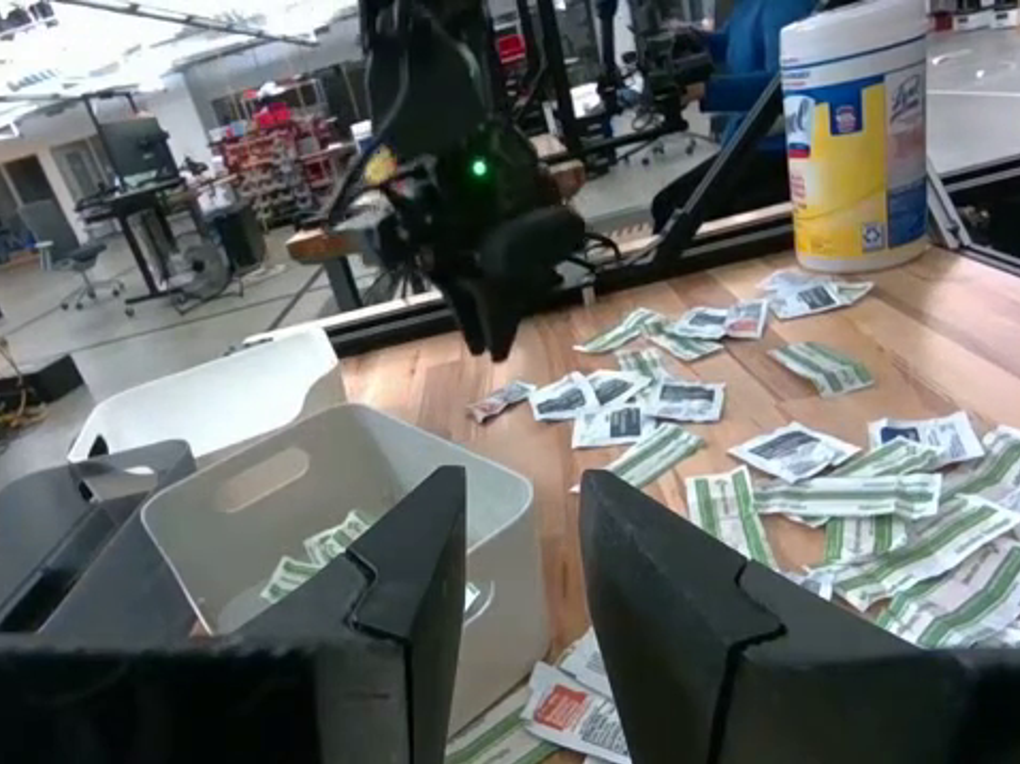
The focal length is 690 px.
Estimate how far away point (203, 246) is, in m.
4.973
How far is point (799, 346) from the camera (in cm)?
52.8
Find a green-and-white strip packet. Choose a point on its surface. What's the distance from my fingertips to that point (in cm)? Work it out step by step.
Where the fingertips would meet: at (535, 514), depth ≈ 11.0 cm
Green-and-white strip packet: at (957, 609), depth ≈ 27.9 cm
Forward = object depth - fingertip depth = 27.9 - 11.0 = 16.9 cm
Right of the fingertips ≈ 18.8 cm
Down from the fingertips ≈ 6.9 cm
Straight-line distance = sqrt(forward^2 + right^2 + down^2) = sqrt(16.9^2 + 18.8^2 + 6.9^2) = 26.2 cm
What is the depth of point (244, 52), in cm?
475.6
